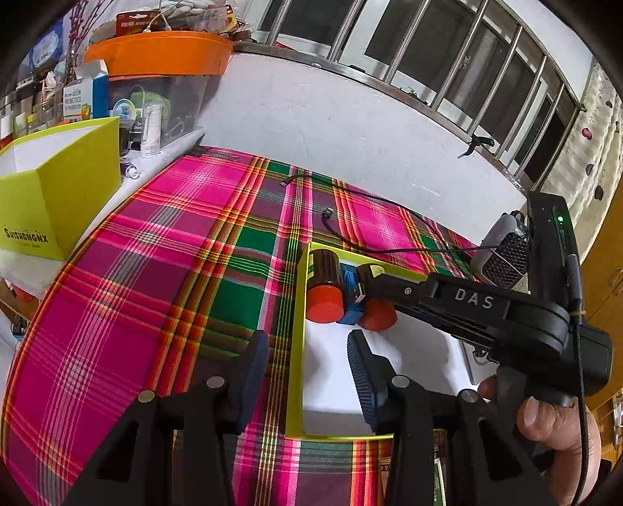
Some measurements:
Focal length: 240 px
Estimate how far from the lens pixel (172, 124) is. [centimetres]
32 centimetres
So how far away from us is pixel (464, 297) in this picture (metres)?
0.10 metres
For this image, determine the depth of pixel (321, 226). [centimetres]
29 centimetres
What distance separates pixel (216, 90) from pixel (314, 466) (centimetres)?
65 centimetres
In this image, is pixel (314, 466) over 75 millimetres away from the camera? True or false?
true
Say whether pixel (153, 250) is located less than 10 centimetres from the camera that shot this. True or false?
false
